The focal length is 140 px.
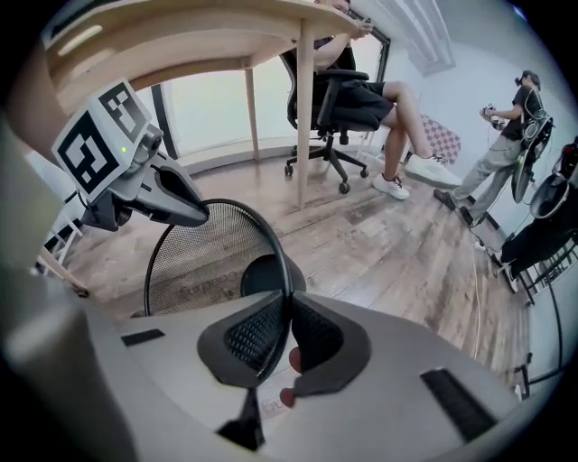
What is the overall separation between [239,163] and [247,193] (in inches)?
16.82

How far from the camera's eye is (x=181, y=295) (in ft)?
1.13

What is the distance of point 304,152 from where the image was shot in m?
0.47

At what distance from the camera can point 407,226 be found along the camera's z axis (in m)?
0.65

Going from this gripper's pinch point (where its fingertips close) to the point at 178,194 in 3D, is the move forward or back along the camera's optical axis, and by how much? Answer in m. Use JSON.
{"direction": "forward", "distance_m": 0.057}

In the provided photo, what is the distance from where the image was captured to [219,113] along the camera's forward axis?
0.87 m

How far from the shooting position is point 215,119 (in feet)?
2.92

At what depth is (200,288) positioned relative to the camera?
14.70 inches

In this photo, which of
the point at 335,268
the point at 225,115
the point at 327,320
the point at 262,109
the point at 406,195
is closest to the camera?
the point at 327,320

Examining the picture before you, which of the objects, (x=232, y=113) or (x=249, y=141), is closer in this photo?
(x=232, y=113)

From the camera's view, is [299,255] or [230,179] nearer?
[299,255]

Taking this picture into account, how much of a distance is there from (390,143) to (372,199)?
1.175 ft

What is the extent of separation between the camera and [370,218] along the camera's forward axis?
25.76 inches

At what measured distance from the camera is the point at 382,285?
419 mm

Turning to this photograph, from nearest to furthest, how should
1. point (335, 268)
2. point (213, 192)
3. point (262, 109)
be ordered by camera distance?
point (335, 268)
point (213, 192)
point (262, 109)

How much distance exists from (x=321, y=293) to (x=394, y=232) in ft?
1.69

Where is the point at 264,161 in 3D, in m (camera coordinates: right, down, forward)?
(-0.206, -0.534, 1.012)

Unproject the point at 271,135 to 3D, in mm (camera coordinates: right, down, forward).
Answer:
(-193, -955, 1248)

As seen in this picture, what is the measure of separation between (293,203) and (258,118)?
3.408ft

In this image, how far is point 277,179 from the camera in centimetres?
83.4

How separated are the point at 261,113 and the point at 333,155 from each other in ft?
2.75

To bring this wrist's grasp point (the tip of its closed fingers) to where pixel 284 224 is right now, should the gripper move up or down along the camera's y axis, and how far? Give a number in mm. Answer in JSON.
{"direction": "up", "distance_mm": 70}

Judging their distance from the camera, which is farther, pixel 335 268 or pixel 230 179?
pixel 230 179

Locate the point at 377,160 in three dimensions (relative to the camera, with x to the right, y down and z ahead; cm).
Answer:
(91.9, -71.4, 120.1)

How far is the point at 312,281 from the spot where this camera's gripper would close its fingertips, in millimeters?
349

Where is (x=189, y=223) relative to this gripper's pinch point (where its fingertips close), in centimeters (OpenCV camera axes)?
(-12.3, -5.9, 4.6)

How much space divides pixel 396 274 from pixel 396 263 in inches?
2.24
